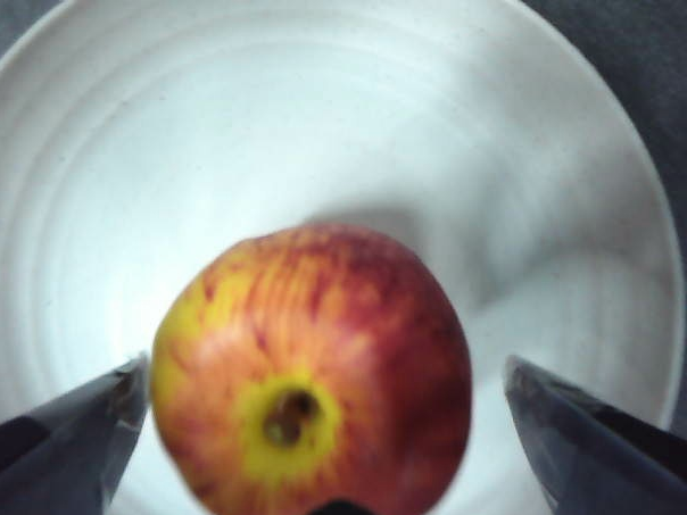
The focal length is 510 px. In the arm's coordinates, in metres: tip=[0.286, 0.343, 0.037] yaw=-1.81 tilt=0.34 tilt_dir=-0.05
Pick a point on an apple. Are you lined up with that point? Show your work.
Apple: at (311, 432)
Where the gripper would land: (331, 370)
Offset right in the picture ≈ -0.001 m
Offset up in the picture ≈ -0.003 m
Picture right, in the arm's axes = (cos(yaw), sin(yaw)) = (cos(-1.81), sin(-1.81)) = (-0.237, -0.972)
Picture up, in the arm's axes = (-sin(yaw), cos(yaw)) = (0.972, -0.237)
Move = offset right × picture right + offset up × picture up = -0.001 × (-0.237, -0.972) + (-0.003) × (0.972, -0.237) = (-0.003, 0.002) m
New position = tip + move = (0.286, 0.343) + (-0.003, 0.002) = (0.283, 0.345) m
Distance to move = √((-0.003)² + 0.002²) = 0.004 m
Lined up (within 0.02 m)? 0.004 < 0.02, so yes
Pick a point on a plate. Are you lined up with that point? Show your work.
Plate: at (130, 171)
Where the gripper would land: (331, 370)
Offset right in the picture ≈ -0.064 m
Offset up in the picture ≈ 0.054 m
Picture right, in the arm's axes = (cos(yaw), sin(yaw)) = (cos(-1.81), sin(-1.81)) = (-0.237, -0.972)
Picture up, in the arm's axes = (-sin(yaw), cos(yaw)) = (0.972, -0.237)
Move = offset right × picture right + offset up × picture up = -0.064 × (-0.237, -0.972) + 0.054 × (0.972, -0.237) = (0.068, 0.049) m
New position = tip + move = (0.286, 0.343) + (0.068, 0.049) = (0.354, 0.392) m
Distance to move = √(0.068² + 0.049²) = 0.084 m
Lined up (within 0.02 m)? 0.084 ≥ 0.02, so no
